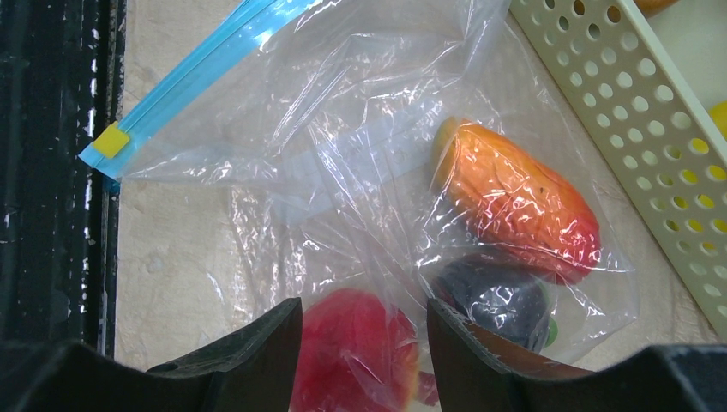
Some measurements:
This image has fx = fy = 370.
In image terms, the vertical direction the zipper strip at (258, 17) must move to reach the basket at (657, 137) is down.
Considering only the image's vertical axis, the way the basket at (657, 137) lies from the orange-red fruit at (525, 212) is up.
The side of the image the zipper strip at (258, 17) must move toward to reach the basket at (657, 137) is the right.
